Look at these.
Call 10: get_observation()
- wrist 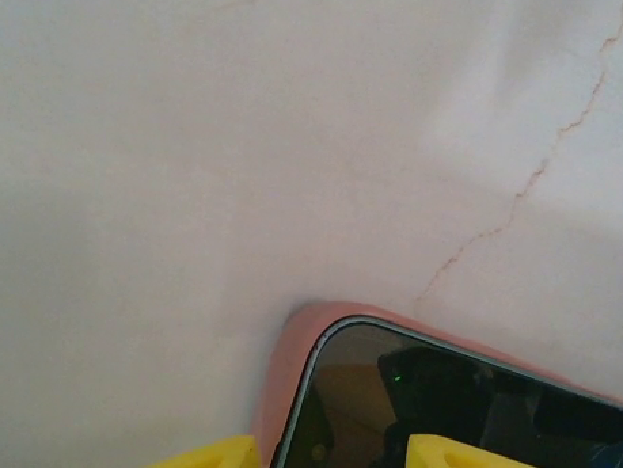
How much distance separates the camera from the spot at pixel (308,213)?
The camera depth at the spot at pixel (308,213) is 11.6 centimetres.
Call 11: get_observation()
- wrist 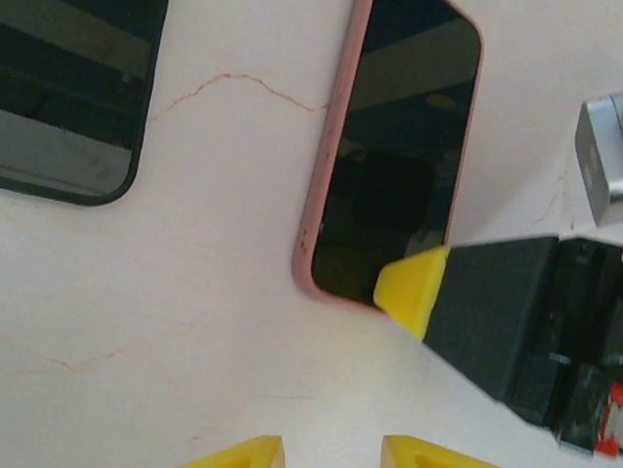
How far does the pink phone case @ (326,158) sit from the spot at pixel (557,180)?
distance from the spot at pixel (557,180) to the pink phone case @ (326,158) is roughly 17.9 centimetres
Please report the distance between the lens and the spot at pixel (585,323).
Along the camera's viewing axis, the spot at pixel (585,323) is 16.3 centimetres out.
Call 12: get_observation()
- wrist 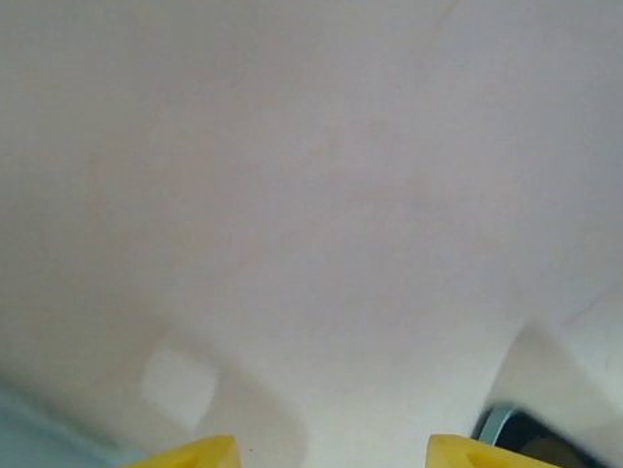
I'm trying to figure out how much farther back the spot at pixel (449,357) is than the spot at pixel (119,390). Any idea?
Compared with the spot at pixel (119,390), the spot at pixel (449,357) is farther from the lens by 6.4 centimetres.
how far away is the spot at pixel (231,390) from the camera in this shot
The camera depth at the spot at pixel (231,390) is 15.7 centimetres.
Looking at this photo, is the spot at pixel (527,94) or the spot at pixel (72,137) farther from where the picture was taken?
Of the spot at pixel (527,94) and the spot at pixel (72,137), the one sitting further away is the spot at pixel (527,94).
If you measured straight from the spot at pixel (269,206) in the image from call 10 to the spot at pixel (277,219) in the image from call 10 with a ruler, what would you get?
Between the spot at pixel (269,206) in the image from call 10 and the spot at pixel (277,219) in the image from call 10, the distance is 0.3 centimetres.
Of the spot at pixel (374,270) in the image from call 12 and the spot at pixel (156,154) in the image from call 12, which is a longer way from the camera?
Out of the spot at pixel (374,270) in the image from call 12 and the spot at pixel (156,154) in the image from call 12, the one further from the camera is the spot at pixel (374,270) in the image from call 12.
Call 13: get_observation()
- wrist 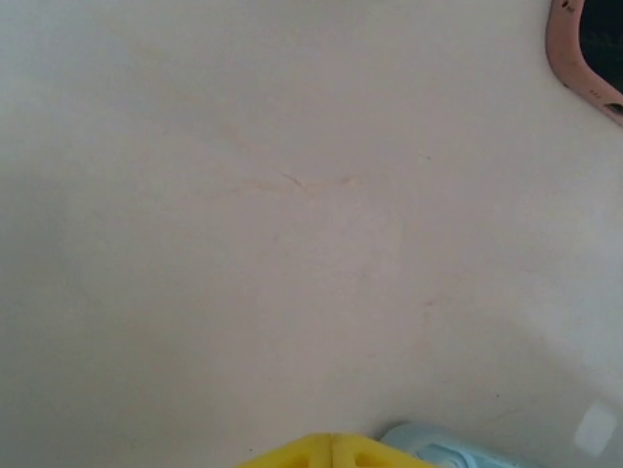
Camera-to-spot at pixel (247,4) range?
The depth of the spot at pixel (247,4) is 11.6 centimetres.
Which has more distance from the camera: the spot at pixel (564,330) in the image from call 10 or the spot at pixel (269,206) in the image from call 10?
As for the spot at pixel (269,206) in the image from call 10 and the spot at pixel (564,330) in the image from call 10, the farther away is the spot at pixel (564,330) in the image from call 10.
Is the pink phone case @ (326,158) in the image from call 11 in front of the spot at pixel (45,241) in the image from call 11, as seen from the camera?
no
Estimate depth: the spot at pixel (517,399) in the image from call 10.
The distance between the lens and the spot at pixel (517,399) in the image from call 10 is 12.5 centimetres.
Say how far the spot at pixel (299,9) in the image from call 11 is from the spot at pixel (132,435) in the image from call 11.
The Euclidean distance from the spot at pixel (299,9) in the image from call 11 to the spot at pixel (132,435) in the image from call 11 measures 17.0 centimetres.
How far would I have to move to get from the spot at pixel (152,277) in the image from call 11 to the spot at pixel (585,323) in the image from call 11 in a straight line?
A string stretched from the spot at pixel (152,277) in the image from call 11 to the spot at pixel (585,323) in the image from call 11 would measure 14.0 centimetres.
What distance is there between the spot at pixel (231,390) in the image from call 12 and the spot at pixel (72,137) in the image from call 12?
distance from the spot at pixel (231,390) in the image from call 12 to the spot at pixel (72,137) in the image from call 12 is roughly 8.2 centimetres
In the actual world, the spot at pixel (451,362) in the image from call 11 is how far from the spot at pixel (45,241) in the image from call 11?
The actual distance between the spot at pixel (451,362) in the image from call 11 and the spot at pixel (45,241) in the image from call 11 is close to 13.3 centimetres.
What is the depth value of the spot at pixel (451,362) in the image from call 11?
By my estimate, the spot at pixel (451,362) in the image from call 11 is 17.6 centimetres from the camera.
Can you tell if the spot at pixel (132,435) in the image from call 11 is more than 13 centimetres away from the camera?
yes
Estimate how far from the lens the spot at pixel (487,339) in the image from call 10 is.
By my estimate, the spot at pixel (487,339) in the image from call 10 is 14.2 centimetres from the camera.
